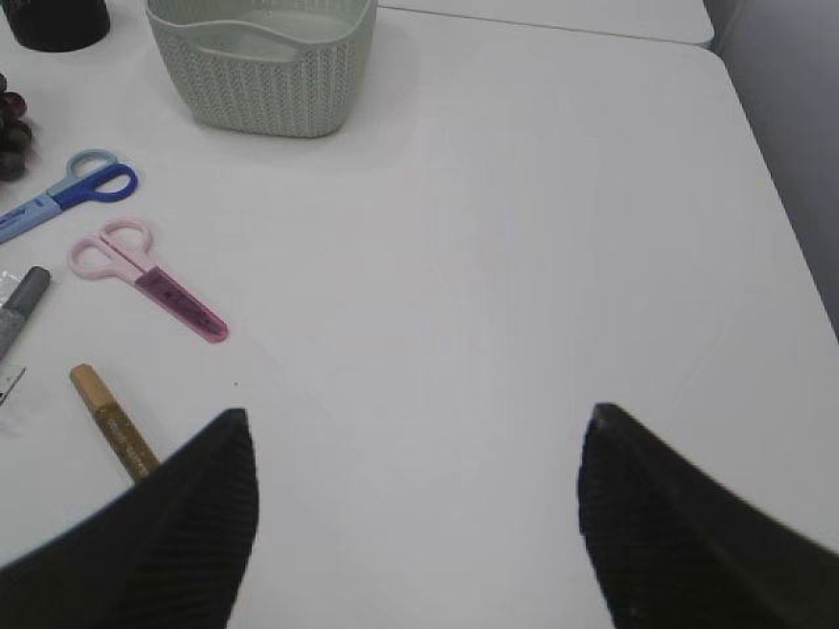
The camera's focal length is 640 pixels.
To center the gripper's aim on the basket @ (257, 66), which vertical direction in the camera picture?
Up

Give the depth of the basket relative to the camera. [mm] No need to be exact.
440 millimetres

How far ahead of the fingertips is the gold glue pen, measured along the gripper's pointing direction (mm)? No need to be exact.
167 millimetres

